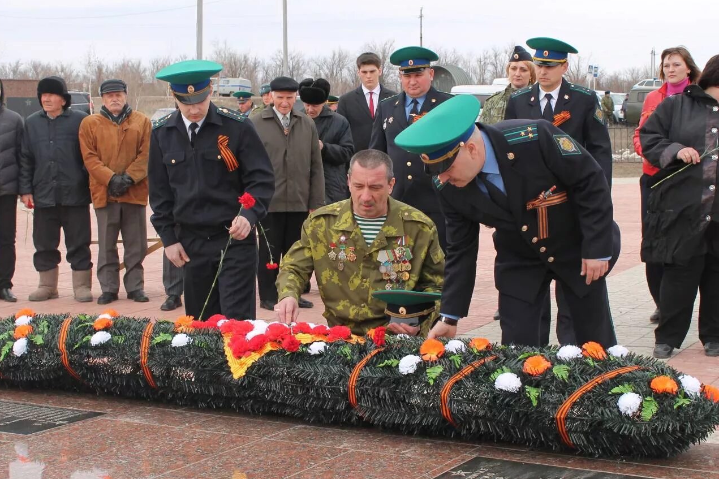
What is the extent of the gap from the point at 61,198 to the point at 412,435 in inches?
208

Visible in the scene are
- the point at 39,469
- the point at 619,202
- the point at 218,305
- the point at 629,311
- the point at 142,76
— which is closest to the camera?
the point at 39,469

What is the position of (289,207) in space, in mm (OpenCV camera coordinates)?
(-549, -255, 8430)

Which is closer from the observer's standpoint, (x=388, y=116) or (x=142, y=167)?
(x=388, y=116)

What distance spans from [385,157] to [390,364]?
3.87ft

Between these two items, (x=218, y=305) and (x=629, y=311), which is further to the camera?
(x=629, y=311)

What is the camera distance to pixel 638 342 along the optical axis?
6.72 meters

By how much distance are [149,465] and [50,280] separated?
5.19 m

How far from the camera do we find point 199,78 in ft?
18.9

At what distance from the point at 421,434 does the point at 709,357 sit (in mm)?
2479

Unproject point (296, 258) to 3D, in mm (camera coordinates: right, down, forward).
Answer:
(-310, 95, 5283)

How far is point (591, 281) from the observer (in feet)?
14.7

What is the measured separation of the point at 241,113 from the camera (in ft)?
20.1

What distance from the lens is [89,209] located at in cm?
899

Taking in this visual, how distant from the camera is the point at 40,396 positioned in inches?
213

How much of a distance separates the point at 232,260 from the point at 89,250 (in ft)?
11.7

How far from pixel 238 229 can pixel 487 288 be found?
13.3 feet

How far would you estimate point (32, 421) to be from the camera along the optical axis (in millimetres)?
4900

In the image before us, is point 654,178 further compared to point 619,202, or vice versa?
point 619,202

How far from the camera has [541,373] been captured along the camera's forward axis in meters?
4.15

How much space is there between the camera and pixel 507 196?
174 inches

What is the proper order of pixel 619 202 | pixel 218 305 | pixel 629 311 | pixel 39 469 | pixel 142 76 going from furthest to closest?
pixel 142 76 > pixel 619 202 > pixel 629 311 > pixel 218 305 > pixel 39 469

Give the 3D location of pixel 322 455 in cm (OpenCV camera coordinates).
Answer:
(-15, 86, 425)
